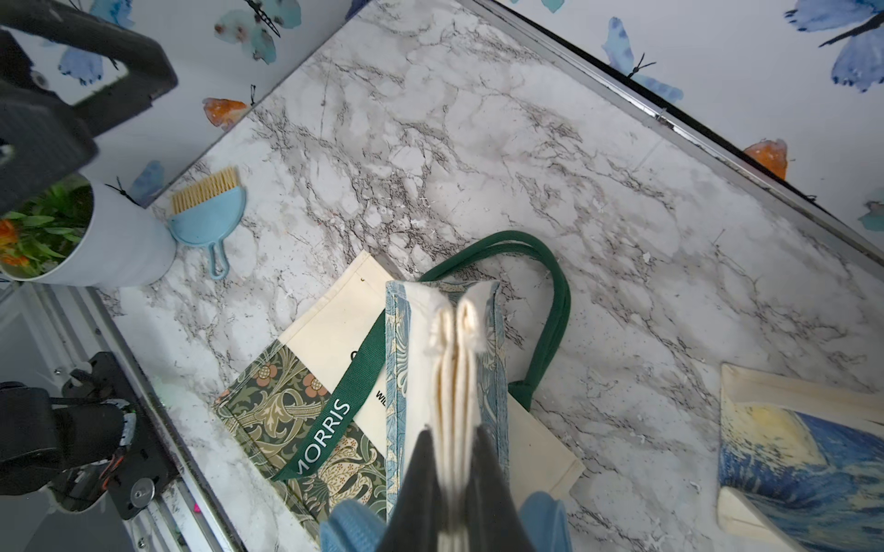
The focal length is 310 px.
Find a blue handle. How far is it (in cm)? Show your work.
Location: (213, 246)
Opposite edges: (214, 241), (220, 279)
Size in pixels = √((220 − 214)² + (279 − 241)²) = 38 px
True size ≈ 5.4 cm
Depth = focal length × true size / size in pixels = 310 × 5.4 / 38 = 44.1 cm
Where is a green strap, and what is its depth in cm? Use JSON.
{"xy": [348, 397], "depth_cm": 36.3}
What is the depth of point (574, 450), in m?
0.34
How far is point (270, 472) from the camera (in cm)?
34.1
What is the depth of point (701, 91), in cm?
39.9
